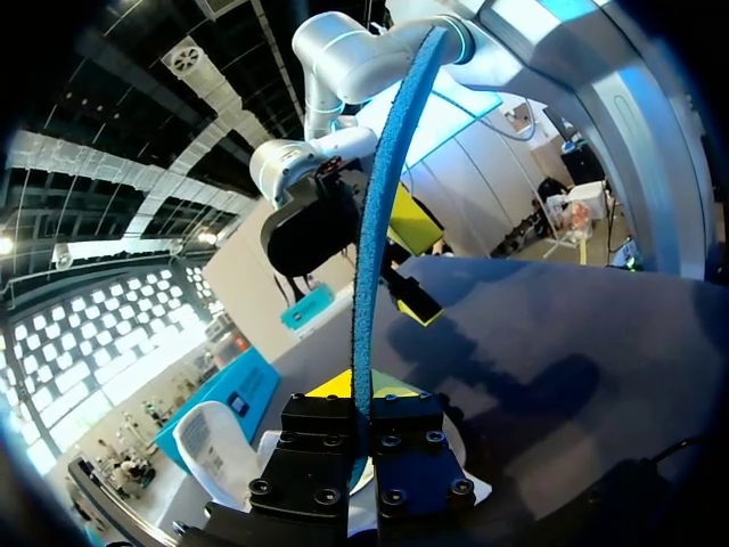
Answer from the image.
Quick one: depth of the point at (x=409, y=179)? In metres, please. Answer in a sentence.
Answer: The picture puts the point at (x=409, y=179) at a depth of 2.00m.
Given the point at (x=193, y=285) and the point at (x=259, y=337), return the one closer to the camera. Answer in a sentence.
Answer: Between the point at (x=193, y=285) and the point at (x=259, y=337), the one closer to the camera is the point at (x=259, y=337).
Compute the depth of the point at (x=327, y=258) in camera coordinates. In metres, please. Answer in a sentence.
Answer: The range from the camera to the point at (x=327, y=258) is 0.23m.
Say the depth of the point at (x=264, y=119). In metres, please. Answer in a sentence.
Answer: The estimated depth of the point at (x=264, y=119) from the camera is 4.19m.
